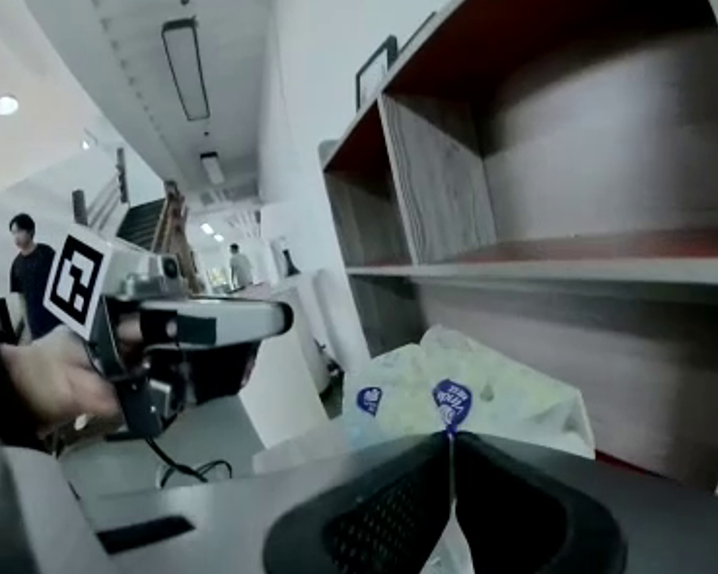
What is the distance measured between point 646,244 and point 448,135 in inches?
10.95

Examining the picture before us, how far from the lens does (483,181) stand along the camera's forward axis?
1.177 ft

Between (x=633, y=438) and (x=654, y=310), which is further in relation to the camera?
(x=633, y=438)

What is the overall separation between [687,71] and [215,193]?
220.75 inches

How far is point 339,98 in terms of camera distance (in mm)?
772

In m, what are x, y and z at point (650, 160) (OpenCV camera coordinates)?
(0.236, -0.116, 0.157)

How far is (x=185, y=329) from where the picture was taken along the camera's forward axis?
20.3cm

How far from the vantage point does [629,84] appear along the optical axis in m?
0.154

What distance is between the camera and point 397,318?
2.160ft

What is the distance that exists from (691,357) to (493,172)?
320 mm

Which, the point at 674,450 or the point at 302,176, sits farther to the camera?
the point at 302,176

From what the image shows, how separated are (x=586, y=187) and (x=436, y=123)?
7.81 inches

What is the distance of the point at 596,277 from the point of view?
0.431 feet

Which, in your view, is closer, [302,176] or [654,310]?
[654,310]

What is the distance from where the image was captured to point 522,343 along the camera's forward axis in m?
0.373

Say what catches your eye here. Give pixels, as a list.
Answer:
- pack (497,378)

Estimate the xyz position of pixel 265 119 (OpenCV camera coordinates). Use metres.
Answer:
(-0.879, -1.432, 2.486)

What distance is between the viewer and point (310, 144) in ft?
3.869
